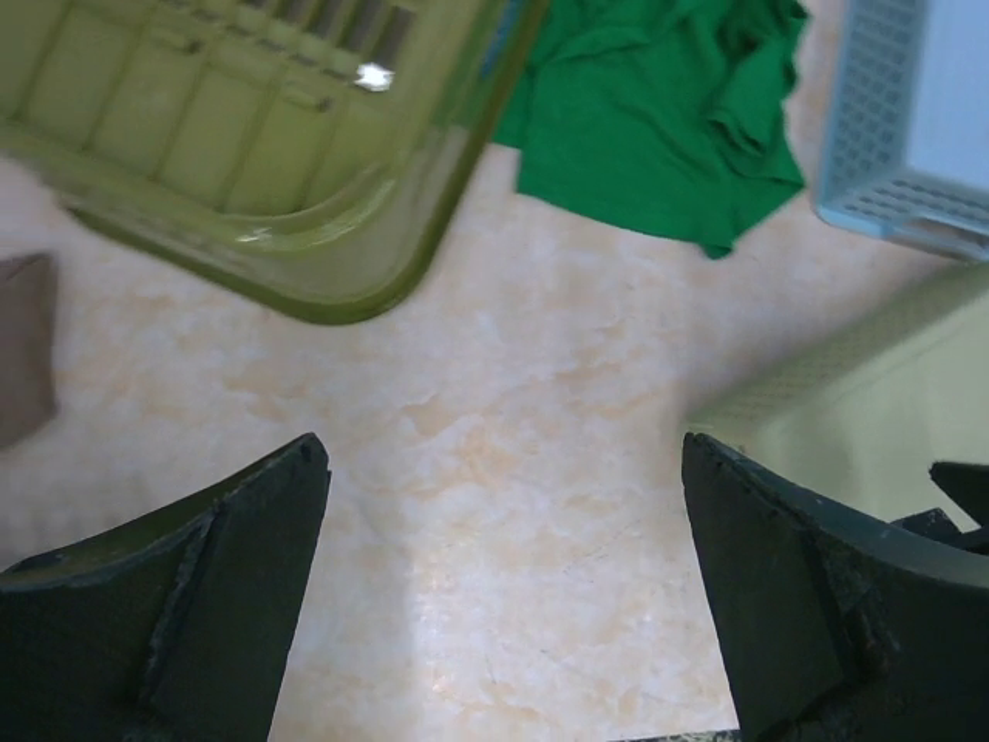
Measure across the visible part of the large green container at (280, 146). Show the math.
Actual size ≈ 25.3 cm
Opposite edges: (28, 161), (475, 161)
Apparent size = 475 - 28 = 447 px
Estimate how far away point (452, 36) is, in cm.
28.7
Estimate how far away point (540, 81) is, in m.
0.441
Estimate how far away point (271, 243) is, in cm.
27.0
